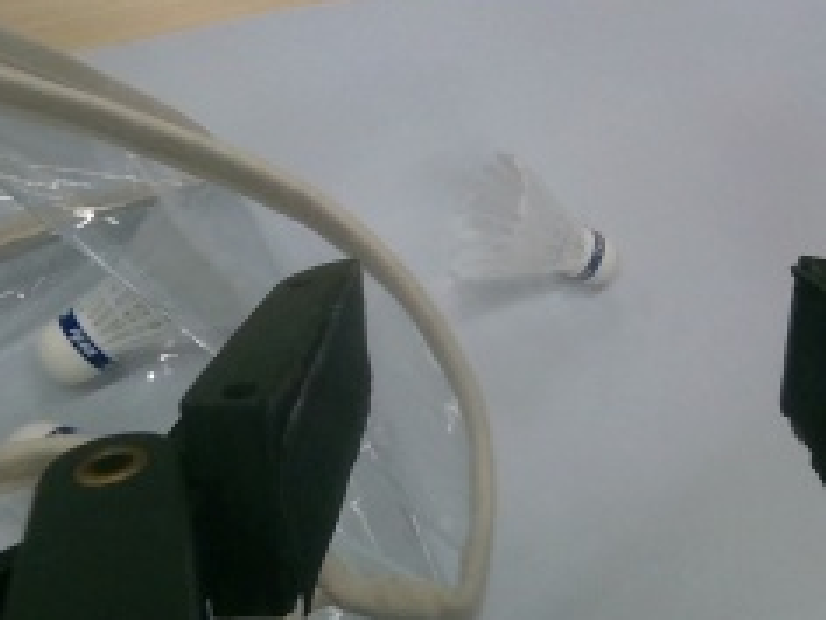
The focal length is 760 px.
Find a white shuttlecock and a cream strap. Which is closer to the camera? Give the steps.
White shuttlecock: pixel (110, 327), depth ≈ 28.2 cm
Cream strap: pixel (99, 120), depth ≈ 14.6 cm
Depths: 14.6 < 28.2
Closer to the camera: cream strap
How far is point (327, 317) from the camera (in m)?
0.08
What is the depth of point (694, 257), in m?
0.42
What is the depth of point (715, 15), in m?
0.51
